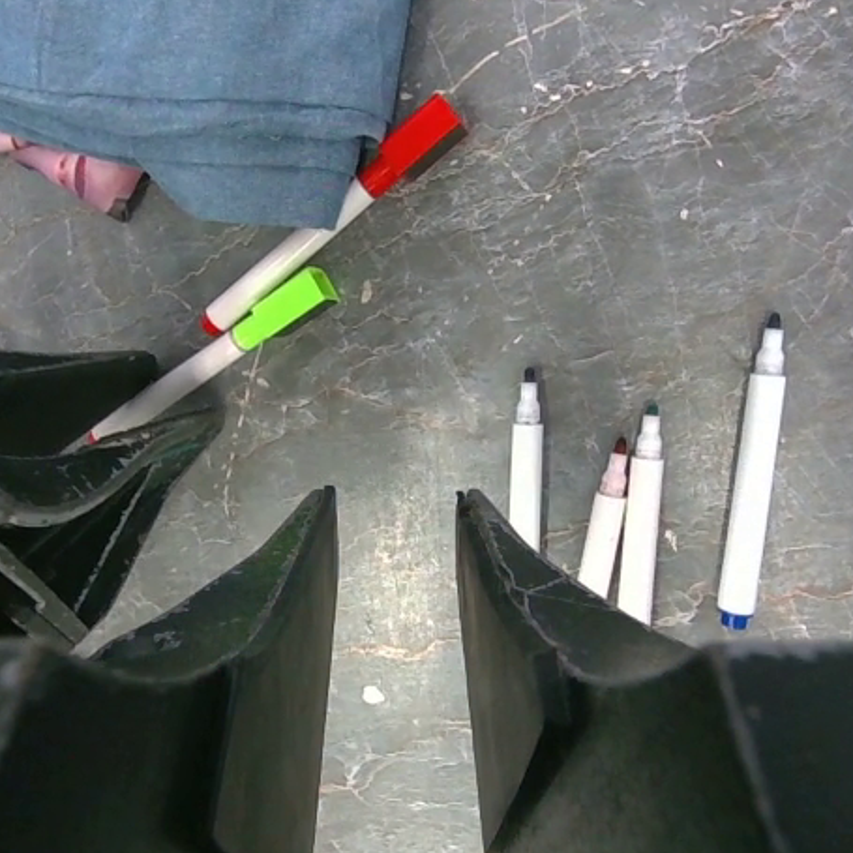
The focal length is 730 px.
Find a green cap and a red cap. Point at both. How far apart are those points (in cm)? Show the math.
Green cap: pixel (306, 293), depth ~ 22.4 cm
Red cap: pixel (432, 128), depth ~ 20.7 cm
Gap in the image plane ~ 5.8 cm
Depth gap = 22.4 - 20.7 = 1.7 cm
Distance = sqrt(gap in the image plane**2 + depth gap**2) = sqrt(5.8**2 + 1.7**2) = 6.0 cm
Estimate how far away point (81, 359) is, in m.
0.221
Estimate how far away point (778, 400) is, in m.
0.194
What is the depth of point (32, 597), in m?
0.177
